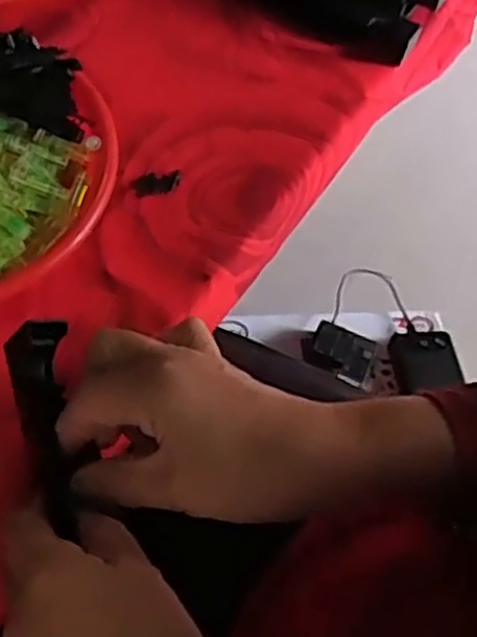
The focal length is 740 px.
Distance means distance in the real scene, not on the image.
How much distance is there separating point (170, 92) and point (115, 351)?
273mm

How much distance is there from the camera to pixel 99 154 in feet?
1.594

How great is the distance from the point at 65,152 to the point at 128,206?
0.056 meters

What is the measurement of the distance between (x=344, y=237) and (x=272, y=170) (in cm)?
119.6

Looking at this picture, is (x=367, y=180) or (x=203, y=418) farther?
(x=367, y=180)

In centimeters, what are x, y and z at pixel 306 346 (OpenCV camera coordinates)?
(8.3, 3.3, 94.8)

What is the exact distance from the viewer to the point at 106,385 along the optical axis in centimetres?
33.5

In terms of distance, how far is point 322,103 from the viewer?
1.860ft

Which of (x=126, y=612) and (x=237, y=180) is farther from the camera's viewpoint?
(x=237, y=180)

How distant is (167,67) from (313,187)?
148mm

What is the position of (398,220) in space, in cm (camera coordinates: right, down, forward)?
(35.3, -22.0, 169.1)

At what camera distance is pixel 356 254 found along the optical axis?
1.736 m

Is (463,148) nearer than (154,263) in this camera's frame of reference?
No

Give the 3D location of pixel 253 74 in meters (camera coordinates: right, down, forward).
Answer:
(0.012, -0.190, 0.570)

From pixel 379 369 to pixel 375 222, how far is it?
0.819 metres

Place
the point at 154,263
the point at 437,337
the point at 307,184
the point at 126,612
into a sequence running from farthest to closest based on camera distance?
the point at 437,337
the point at 307,184
the point at 154,263
the point at 126,612

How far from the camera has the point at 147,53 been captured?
1.847ft

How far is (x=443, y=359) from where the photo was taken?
934 millimetres

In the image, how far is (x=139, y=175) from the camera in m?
0.510

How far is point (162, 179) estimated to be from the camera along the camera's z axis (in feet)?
1.671

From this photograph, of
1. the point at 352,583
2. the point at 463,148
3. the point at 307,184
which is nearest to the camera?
the point at 352,583

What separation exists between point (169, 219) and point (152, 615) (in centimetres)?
26.9

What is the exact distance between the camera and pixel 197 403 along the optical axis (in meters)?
0.313
